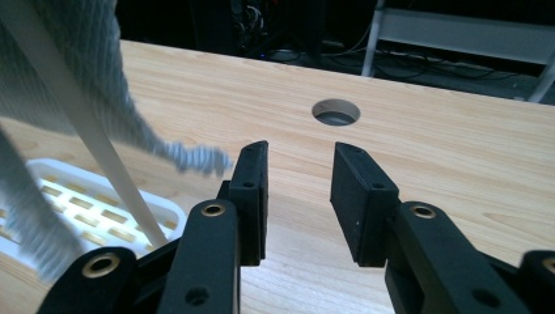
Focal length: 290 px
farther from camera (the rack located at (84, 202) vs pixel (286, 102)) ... pixel (286, 102)
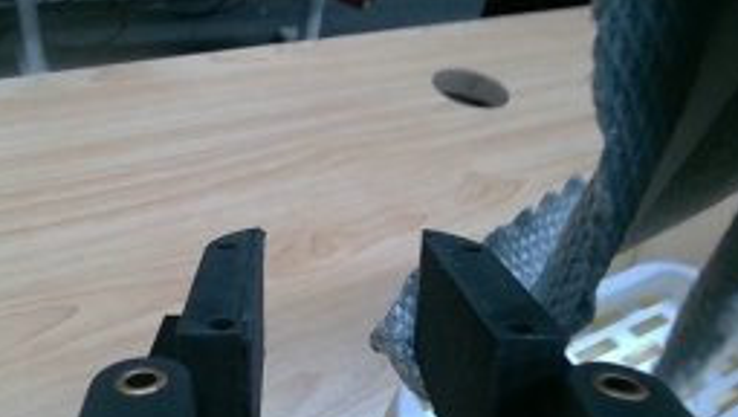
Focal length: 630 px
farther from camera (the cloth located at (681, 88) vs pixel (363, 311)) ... pixel (363, 311)
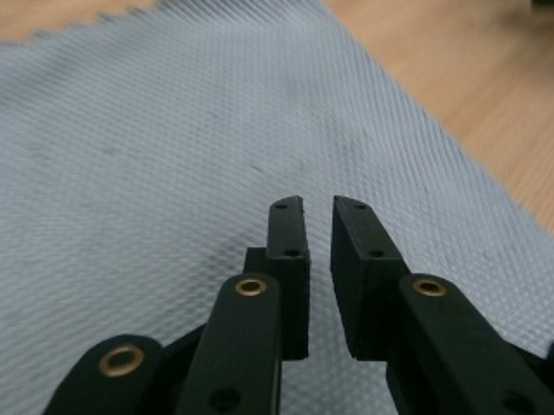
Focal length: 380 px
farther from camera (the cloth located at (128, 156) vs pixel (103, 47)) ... pixel (103, 47)
